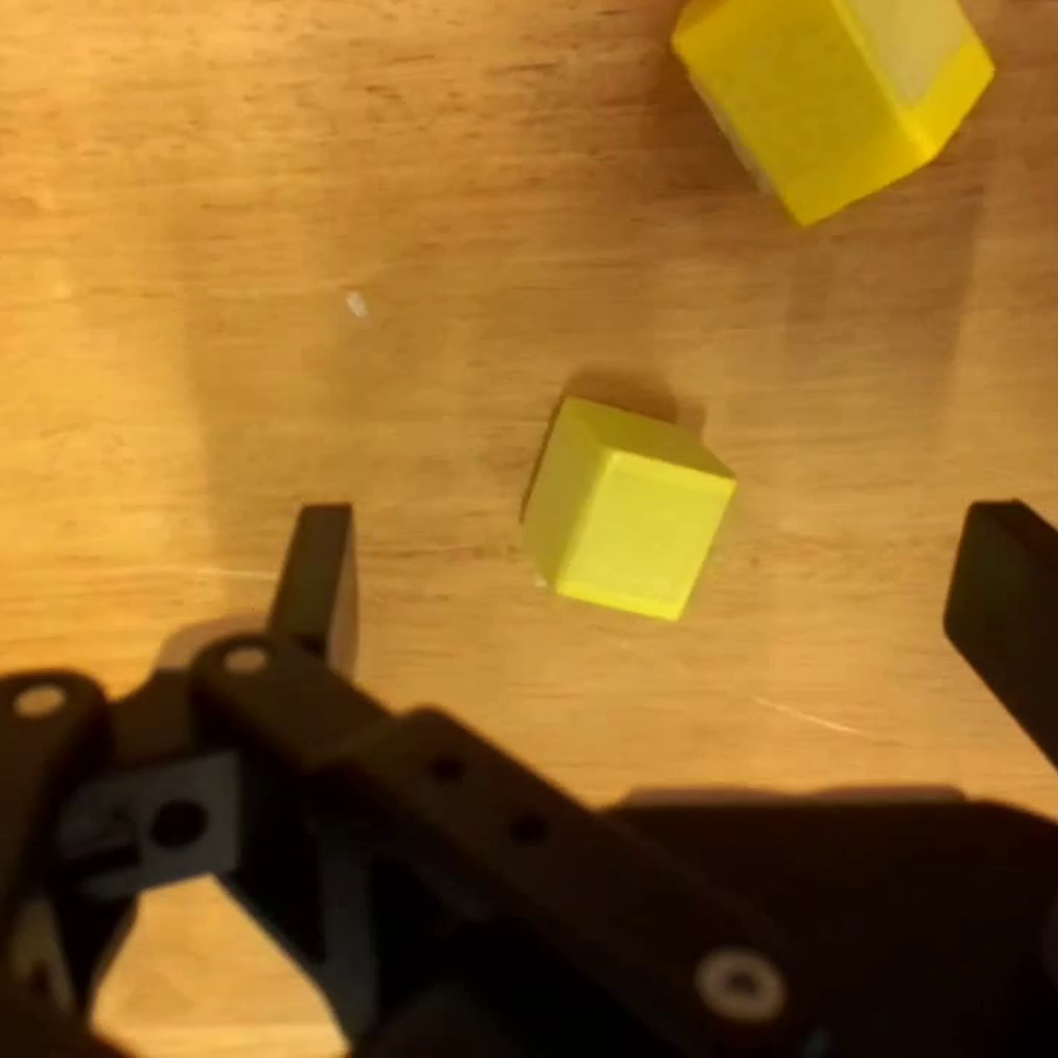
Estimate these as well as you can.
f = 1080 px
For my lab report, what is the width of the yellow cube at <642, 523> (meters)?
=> 0.04m
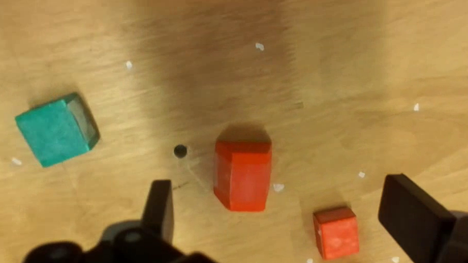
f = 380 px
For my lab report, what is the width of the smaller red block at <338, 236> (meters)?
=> 0.03m
